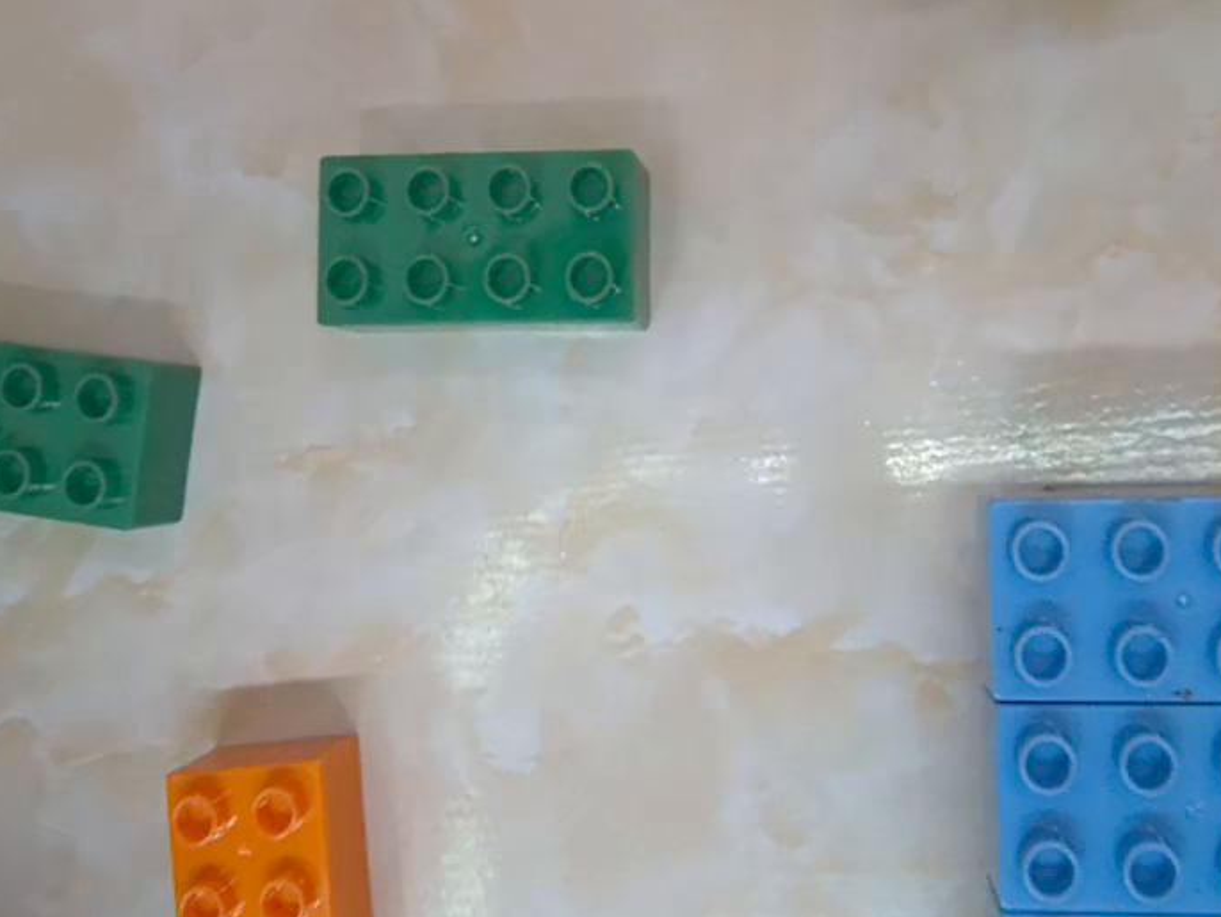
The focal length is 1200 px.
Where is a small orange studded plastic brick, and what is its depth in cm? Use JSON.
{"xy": [267, 828], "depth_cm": 23.0}
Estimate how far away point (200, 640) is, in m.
0.26
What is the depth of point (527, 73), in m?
0.26
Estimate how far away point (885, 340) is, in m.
0.25
